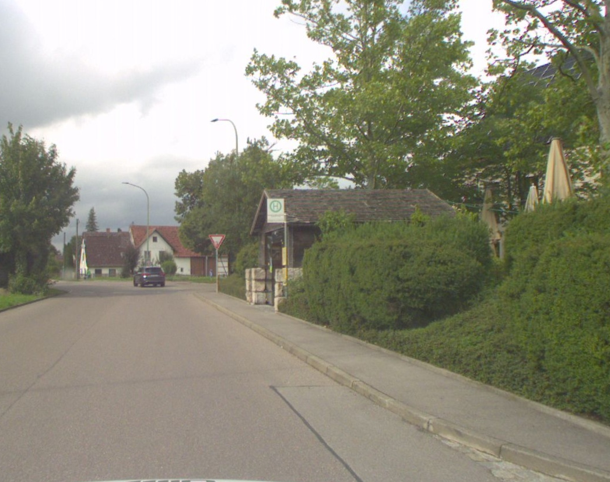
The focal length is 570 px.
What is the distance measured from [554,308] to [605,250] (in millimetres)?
725

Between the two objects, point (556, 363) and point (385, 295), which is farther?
point (385, 295)

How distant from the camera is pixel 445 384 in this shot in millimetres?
6998

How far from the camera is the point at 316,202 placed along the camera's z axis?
1832 centimetres

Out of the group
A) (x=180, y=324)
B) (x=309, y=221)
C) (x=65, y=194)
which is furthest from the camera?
(x=65, y=194)

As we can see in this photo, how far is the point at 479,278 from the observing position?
29.1 ft

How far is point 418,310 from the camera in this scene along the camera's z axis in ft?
31.9

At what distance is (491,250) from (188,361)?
504cm

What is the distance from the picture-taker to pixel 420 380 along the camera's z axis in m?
7.14

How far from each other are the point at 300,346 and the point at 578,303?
5.27 meters

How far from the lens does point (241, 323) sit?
1478 centimetres

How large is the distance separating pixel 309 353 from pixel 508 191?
20.6 metres

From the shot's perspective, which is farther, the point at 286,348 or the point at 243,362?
the point at 286,348

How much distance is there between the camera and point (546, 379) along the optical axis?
5.89 meters

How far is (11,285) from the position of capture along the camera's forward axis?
28.2 metres

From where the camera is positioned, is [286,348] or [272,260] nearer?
[286,348]

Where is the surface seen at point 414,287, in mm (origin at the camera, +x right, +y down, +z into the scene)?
(1449, 663, 8776)

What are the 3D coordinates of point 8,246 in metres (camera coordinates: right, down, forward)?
(-16.66, 0.26, 28.93)

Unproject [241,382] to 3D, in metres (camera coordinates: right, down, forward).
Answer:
(-0.86, 1.82, 7.32)

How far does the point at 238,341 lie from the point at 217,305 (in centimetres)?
933

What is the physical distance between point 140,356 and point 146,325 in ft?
17.8

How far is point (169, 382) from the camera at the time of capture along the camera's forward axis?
7229mm

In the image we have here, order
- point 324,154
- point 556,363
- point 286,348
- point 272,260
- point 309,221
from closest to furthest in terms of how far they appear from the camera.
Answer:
1. point 556,363
2. point 286,348
3. point 309,221
4. point 272,260
5. point 324,154
